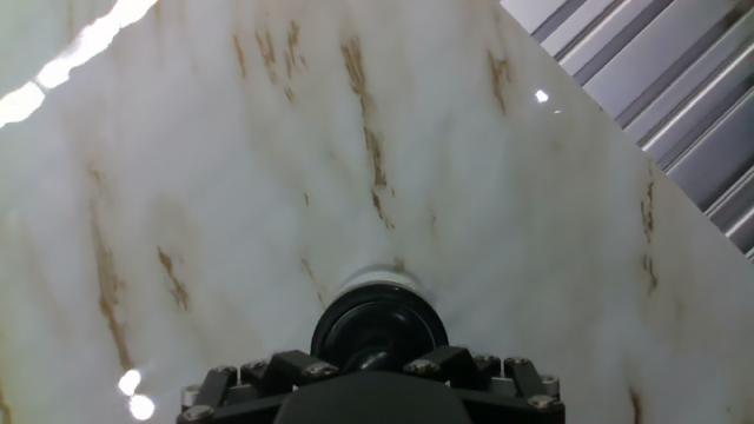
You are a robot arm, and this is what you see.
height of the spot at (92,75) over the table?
approx. 0.0cm
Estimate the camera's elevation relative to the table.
approx. 35.5cm
